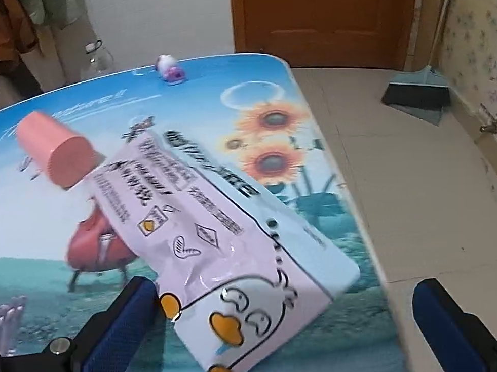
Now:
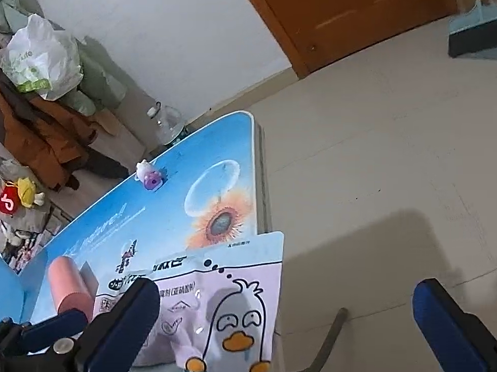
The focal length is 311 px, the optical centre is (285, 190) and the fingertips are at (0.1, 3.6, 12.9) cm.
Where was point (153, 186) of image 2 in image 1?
[175, 79]
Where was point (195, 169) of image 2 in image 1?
[226, 80]
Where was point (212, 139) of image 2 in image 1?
[240, 64]
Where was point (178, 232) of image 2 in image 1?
[223, 115]
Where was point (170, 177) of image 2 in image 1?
[192, 79]
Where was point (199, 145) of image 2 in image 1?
[225, 65]
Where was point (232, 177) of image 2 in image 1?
[277, 93]
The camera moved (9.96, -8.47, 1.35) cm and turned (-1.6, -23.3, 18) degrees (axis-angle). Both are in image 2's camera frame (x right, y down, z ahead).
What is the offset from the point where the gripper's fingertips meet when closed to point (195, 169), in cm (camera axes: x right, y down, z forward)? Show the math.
In image 1: (226, 80)
Lens distortion: small
Corrected for the turn = (226, 80) rotated by (1.6, 23.3, -18) degrees = (319, 76)
Shift in x = 319 − 195 = 124 px
Pixels from centre = 319 − 285 = 34 px
Depth = (focal length × move right − pixels from centre × move ahead) / shift = (311 × 9.96 − 34 × 1.35) / 124 = (3097.56 − 45.9) / 124 = 3051.66 / 124 = 24.6 cm
Right of the camera ≈ -7.4 cm
Down from the camera ≈ -1.7 cm
From the fingertips = (right, down, depth) − fingertips = (-7.4, -1.7, 24.6) − (0.1, 3.6, 12.9) = (-7.5, -5.3, 11.7) cm
Is that point where the fingertips would close? no
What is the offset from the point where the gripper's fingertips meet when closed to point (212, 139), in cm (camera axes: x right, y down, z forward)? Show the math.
In image 1: (240, 64)
Lens distortion: small
Corrected for the turn = (240, 64) rotated by (1.6, 23.3, -18) degrees = (327, 54)
Shift in x = 327 − 212 = 115 px
Pixels from centre = 327 − 285 = 42 px
Depth = (focal length × move right − pixels from centre × move ahead) / shift = (311 × 9.96 − 42 × 1.35) / 115 = (3097.56 − 56.7) / 115 = 3040.86 / 115 = 26.4 cm
Right of the camera ≈ -6.4 cm
Down from the camera ≈ -4.4 cm
From the fingertips = (right, down, depth) − fingertips = (-6.4, -4.4, 26.4) − (0.1, 3.6, 12.9) = (-6.5, -8.0, 13.5) cm
Is that point where the fingertips would close? no
